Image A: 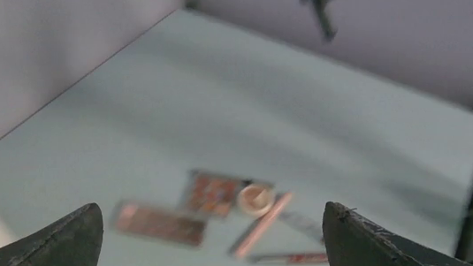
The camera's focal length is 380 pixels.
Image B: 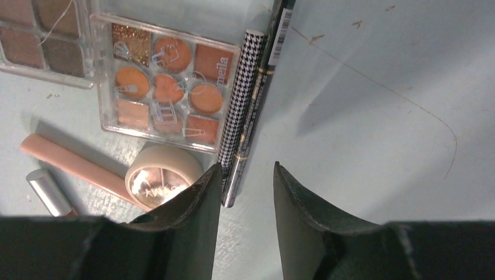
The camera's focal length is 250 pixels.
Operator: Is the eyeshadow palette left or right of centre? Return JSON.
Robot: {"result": "left"}
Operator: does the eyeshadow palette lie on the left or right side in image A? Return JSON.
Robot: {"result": "left"}
